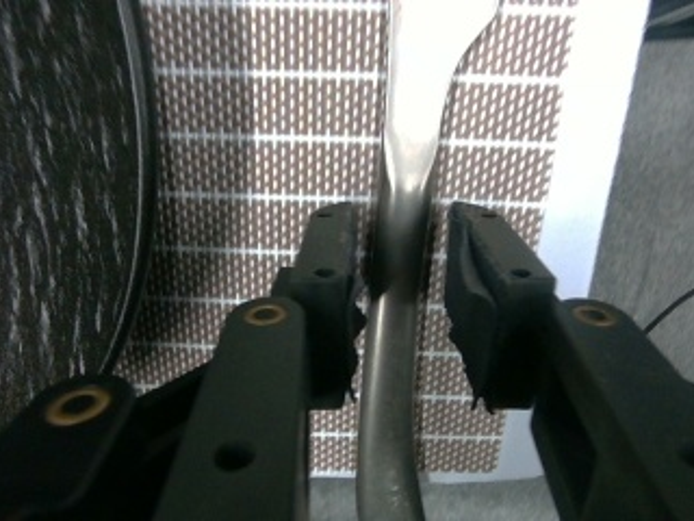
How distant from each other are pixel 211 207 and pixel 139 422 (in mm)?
57

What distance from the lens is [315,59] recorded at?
9.6 centimetres

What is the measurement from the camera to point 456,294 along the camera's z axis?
89 millimetres

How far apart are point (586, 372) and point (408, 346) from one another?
0.054 meters

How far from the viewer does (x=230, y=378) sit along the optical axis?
0.201 ft

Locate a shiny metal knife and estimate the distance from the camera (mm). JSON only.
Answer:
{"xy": [402, 218], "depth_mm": 105}

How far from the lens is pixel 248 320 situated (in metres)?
0.072

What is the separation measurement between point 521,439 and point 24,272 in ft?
0.431

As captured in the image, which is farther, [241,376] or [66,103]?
[66,103]

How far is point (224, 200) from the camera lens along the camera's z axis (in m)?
0.109

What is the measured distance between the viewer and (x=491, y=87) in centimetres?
9.6

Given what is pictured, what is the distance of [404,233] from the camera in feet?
0.341

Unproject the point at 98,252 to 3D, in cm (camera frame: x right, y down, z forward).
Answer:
(-5.3, -0.2, 10.2)

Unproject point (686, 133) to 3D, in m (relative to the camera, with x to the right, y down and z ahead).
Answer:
(0.510, -0.191, 0.679)

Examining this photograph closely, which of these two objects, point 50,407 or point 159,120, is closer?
point 50,407

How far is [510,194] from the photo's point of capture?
4.12 inches

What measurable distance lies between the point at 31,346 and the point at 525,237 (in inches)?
4.68

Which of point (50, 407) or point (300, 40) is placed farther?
point (300, 40)
